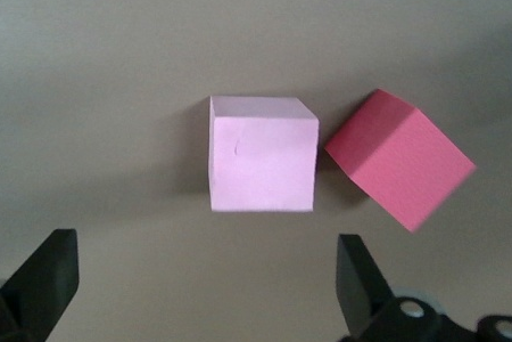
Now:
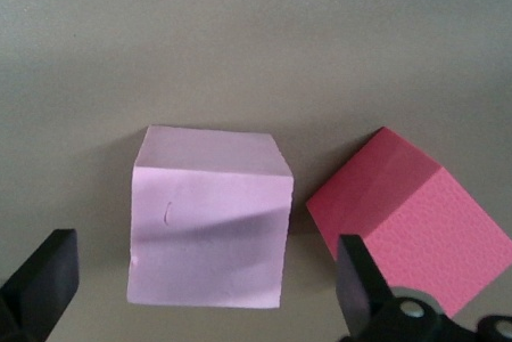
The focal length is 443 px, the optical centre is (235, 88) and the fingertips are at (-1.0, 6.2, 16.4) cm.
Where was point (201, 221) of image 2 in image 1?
[259, 151]
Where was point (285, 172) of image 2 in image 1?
[312, 117]
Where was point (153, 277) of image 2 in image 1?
[228, 192]
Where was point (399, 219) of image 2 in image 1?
[390, 145]
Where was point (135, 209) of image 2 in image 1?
[216, 144]
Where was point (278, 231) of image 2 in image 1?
[309, 156]
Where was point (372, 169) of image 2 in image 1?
[370, 117]
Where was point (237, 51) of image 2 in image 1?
[270, 39]
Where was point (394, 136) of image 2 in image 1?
[385, 94]
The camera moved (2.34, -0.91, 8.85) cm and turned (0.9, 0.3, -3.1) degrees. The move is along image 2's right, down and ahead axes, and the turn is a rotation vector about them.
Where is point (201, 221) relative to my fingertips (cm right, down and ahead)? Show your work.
Match in image 1: (259, 151)
Lens distortion: small
Without the rotation = (259, 151) rotated by (-0.9, -0.3, 3.1) degrees = (253, 159)
Parallax in y = 159 - 221 = -62 px
Pixels from centre = 159 - 88 = 71 px
Depth = (focal length * move down - pixels from centre * move ahead) / parallax = (443 * (-0.91) - 71 * 8.85) / (-62) = (-403.13 - 628.35) / (-62) = -1031.48 / (-62) = 16.6 cm
Right of the camera = (x - centre x) * depth / focal length = (201 - 235) * 16.6 / 443 = -1.3 cm
Down from the camera = (y - centre y) * depth / focal length = (221 - 88) * 16.6 / 443 = 5.0 cm
From the fingertips = (right, down, depth) - fingertips = (-1.3, 5.0, 16.6) - (-1.0, 6.2, 16.4) = (-0.3, -1.2, 0.2) cm
Between the fingers? maybe
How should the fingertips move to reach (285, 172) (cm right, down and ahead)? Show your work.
Match in image 1: (312, 117)
Lens distortion: small
Without the rotation = (312, 117) rotated by (-0.9, -0.3, 3.1) degrees = (308, 128)
Parallax in y = 128 - 172 = -44 px
Pixels from centre = 128 - 88 = 40 px
Depth = (focal length * move down - pixels from centre * move ahead) / parallax = (443 * (-0.91) - 40 * 8.85) / (-44) = (-403.13 - 354) / (-44) = -757.13 / (-44) = 17.2 cm
Right of the camera = (x - centre x) * depth / focal length = (285 - 235) * 17.2 / 443 = 1.9 cm
Down from the camera = (y - centre y) * depth / focal length = (172 - 88) * 17.2 / 443 = 3.3 cm
From the fingertips = (right, down, depth) - fingertips = (1.9, 3.3, 17.2) - (-1.0, 6.2, 16.4) = (2.9, -2.9, 0.8) cm
Between the fingers? no
